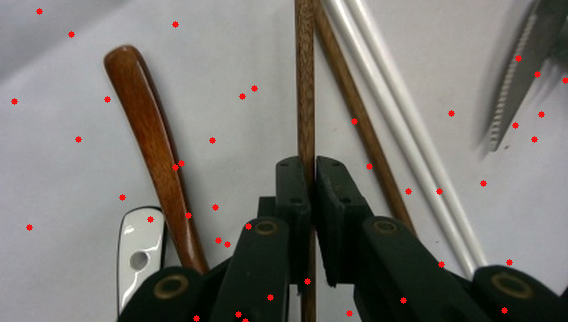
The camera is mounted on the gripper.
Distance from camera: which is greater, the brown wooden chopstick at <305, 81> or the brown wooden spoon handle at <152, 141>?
the brown wooden spoon handle
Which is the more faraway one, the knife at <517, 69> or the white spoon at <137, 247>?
the knife
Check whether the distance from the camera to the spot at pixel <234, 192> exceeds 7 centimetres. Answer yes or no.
yes
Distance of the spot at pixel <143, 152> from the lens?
around 11.5 centimetres
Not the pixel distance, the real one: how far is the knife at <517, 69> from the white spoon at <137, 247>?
around 18.6 centimetres
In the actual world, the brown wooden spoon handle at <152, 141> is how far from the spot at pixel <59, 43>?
around 5.8 centimetres
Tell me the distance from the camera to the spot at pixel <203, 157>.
around 12.3 centimetres
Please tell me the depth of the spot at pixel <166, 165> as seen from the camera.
around 11.5 centimetres
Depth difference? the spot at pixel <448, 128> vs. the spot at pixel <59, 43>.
around 2.2 centimetres
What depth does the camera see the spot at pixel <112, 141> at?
around 11.9 centimetres
